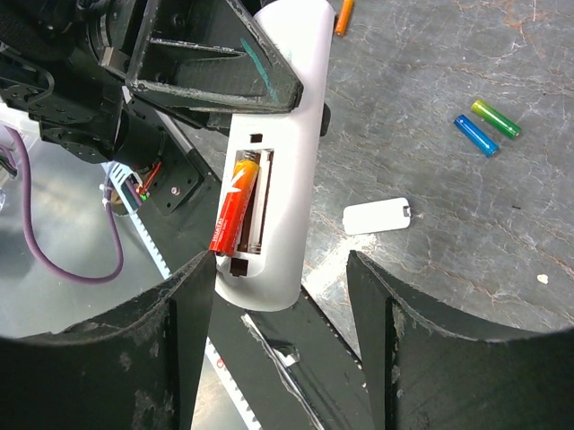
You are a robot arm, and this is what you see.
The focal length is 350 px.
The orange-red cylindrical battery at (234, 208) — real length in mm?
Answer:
42
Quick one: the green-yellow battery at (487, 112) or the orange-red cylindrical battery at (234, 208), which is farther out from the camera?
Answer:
green-yellow battery
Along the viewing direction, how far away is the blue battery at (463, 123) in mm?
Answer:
293
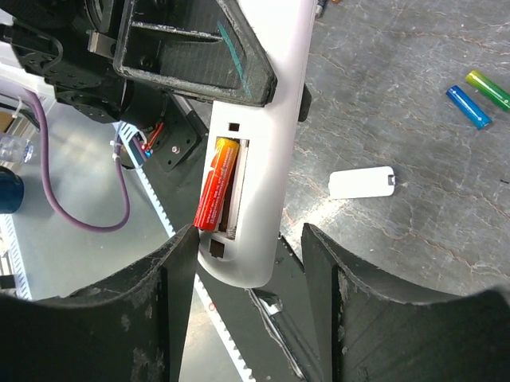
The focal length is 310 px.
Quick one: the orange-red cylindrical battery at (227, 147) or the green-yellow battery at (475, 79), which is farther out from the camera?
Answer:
green-yellow battery
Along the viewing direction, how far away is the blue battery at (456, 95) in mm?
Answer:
259
